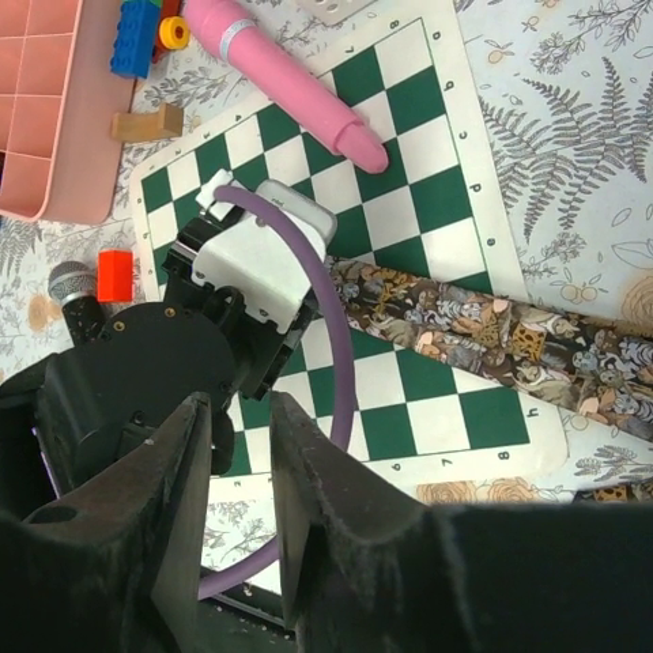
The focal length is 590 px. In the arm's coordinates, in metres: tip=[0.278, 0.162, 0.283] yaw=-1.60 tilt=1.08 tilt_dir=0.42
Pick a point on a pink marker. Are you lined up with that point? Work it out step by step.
Pink marker: at (222, 26)
Where the gripper would land if lowered straight down: (523, 376)
Gap right in the image: about -0.208 m
Gap up in the image: about 0.278 m
Image right, in the arm's axes = (cos(yaw), sin(yaw)) = (cos(-1.60), sin(-1.60)) = (-0.029, -1.000)
Image up, in the arm's axes = (-sin(yaw), cos(yaw)) = (1.000, -0.029)
Move = gap right * image right + gap up * image up = -0.208 * (-0.029, -1.000) + 0.278 * (1.000, -0.029) = (0.284, 0.200) m
Target = tip + move = (0.278, 0.162) + (0.284, 0.200) = (0.562, 0.362) m
Distance to move = sqrt(0.284^2 + 0.200^2) = 0.347 m
Lined up (within 0.02 m)? 0.347 >= 0.02, so no
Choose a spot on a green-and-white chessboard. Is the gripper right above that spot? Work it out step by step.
Green-and-white chessboard: at (446, 427)
Where the gripper would land if lowered straight down: (523, 376)
Gap right in the image: about -0.050 m
Gap up in the image: about -0.035 m
Image right, in the arm's axes = (cos(yaw), sin(yaw)) = (cos(-1.60), sin(-1.60)) = (-0.029, -1.000)
Image up, in the arm's axes = (-sin(yaw), cos(yaw)) = (1.000, -0.029)
Move = gap right * image right + gap up * image up = -0.050 * (-0.029, -1.000) + (-0.035) * (1.000, -0.029) = (-0.034, 0.051) m
Target = tip + move = (0.278, 0.162) + (-0.034, 0.051) = (0.244, 0.213) m
Distance to move = sqrt((-0.034)^2 + 0.051^2) = 0.061 m
Lined up (within 0.02 m)? 0.061 >= 0.02, so no
